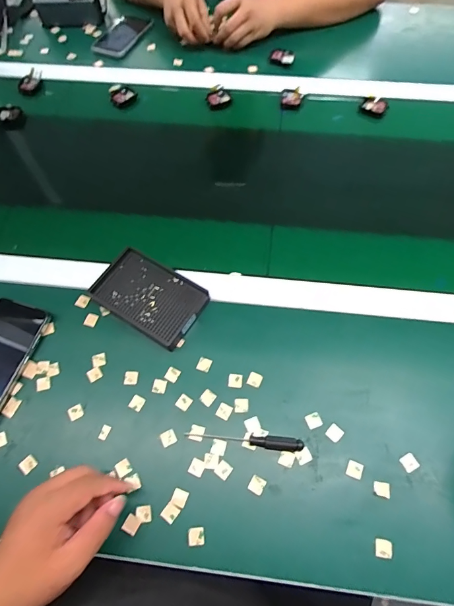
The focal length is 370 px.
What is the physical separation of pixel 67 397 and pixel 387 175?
118.2cm

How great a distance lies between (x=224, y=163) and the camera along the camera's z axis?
3.633ft

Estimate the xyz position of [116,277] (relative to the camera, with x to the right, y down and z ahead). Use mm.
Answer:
(-149, -34, 496)

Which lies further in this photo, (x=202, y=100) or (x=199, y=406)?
(x=202, y=100)

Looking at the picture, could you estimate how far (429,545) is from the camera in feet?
1.23

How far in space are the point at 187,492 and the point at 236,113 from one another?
24.84 inches

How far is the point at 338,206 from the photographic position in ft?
4.15

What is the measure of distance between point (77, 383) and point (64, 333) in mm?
73

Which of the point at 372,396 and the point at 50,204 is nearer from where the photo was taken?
the point at 372,396

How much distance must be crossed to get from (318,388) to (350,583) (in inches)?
7.58

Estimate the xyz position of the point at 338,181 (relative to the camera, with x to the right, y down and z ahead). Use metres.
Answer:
(0.370, -0.400, 1.218)

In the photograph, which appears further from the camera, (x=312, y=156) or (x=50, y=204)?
(x=312, y=156)

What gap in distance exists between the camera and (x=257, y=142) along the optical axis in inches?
43.87

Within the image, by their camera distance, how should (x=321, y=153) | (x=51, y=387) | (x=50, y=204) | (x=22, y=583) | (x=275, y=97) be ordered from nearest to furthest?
(x=22, y=583) < (x=51, y=387) < (x=275, y=97) < (x=50, y=204) < (x=321, y=153)

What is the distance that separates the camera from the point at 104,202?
109.8 centimetres

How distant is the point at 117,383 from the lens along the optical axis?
453 millimetres

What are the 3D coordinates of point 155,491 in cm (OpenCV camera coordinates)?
(-7.8, 20.5, 40.1)

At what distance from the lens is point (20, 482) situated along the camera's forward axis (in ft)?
1.34

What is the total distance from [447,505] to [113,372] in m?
0.40

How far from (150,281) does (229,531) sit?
1.013 feet

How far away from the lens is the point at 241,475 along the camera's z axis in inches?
15.92

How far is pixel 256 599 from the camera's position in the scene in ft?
1.36

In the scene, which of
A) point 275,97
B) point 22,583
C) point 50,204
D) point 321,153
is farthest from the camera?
point 321,153
